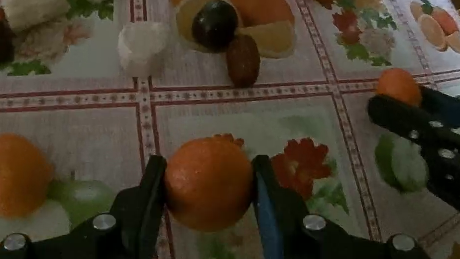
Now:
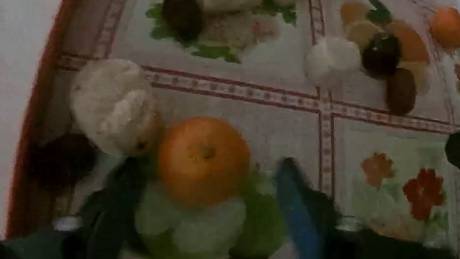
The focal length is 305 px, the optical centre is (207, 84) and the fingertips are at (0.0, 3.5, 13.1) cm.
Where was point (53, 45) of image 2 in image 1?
out of view
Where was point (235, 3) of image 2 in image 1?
[36, 16]
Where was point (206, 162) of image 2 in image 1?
out of view
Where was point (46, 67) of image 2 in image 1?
out of view
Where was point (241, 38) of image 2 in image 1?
[52, 47]
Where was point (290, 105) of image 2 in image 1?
[103, 103]
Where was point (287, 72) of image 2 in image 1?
[100, 70]
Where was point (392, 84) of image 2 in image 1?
[231, 55]
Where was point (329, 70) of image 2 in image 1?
[130, 59]
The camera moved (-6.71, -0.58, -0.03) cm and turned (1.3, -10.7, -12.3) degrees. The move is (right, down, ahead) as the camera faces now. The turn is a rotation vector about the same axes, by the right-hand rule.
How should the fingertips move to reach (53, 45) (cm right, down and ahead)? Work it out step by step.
Match in image 1: out of view, so can't triangulate
Depth by eye ≈ 11.5 cm
Right of the camera ≈ -6.4 cm
Down from the camera ≈ -1.6 cm
Offset = (right, down, depth) - fingertips = (-6.4, -1.6, 11.5) - (0.0, 3.5, 13.1) = (-6.4, -5.1, -1.6) cm
Would the fingertips close on that exact spot? no
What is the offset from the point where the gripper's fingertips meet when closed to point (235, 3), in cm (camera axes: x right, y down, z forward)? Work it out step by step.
Match in image 1: (36, 16)
Lens distortion: too large to triangulate
Depth by eye ≈ 15.5 cm
Right of the camera = (x - centre x) * depth / focal length = (235 - 207) * 15.5 / 305 = 1.4 cm
Down from the camera = (y - centre y) * depth / focal length = (3 - 84) * 15.5 / 305 = -4.1 cm
Offset = (right, down, depth) - fingertips = (1.4, -4.1, 15.5) - (0.0, 3.5, 13.1) = (1.4, -7.6, 2.4) cm
Would the fingertips close on that exact spot? no
